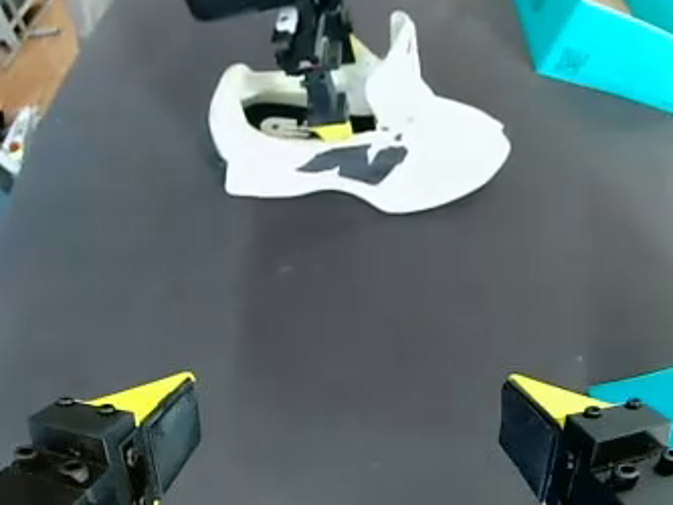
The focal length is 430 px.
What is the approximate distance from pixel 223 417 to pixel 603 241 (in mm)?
431

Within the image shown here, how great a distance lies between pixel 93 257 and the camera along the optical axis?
1.233 feet

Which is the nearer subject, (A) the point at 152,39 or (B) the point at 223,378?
(B) the point at 223,378

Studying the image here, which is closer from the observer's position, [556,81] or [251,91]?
[251,91]

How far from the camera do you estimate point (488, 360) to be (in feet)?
1.191

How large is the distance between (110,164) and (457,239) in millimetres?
376

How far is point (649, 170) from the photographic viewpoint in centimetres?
45.7

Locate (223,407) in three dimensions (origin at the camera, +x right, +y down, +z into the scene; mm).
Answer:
(-96, 132, 337)

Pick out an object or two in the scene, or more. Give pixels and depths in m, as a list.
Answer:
- shoe [376,152]: 0.349 m

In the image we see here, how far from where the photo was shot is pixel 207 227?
0.394 metres

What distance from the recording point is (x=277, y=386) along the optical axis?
34.6cm

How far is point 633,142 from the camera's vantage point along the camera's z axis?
1.552 feet

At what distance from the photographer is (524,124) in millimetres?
465

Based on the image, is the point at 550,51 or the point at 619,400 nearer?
the point at 619,400

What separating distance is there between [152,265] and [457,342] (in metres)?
0.291

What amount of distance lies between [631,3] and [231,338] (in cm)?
91.3

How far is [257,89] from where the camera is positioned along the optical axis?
35.6cm

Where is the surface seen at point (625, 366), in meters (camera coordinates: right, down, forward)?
(0.302, 0.126, 0.363)
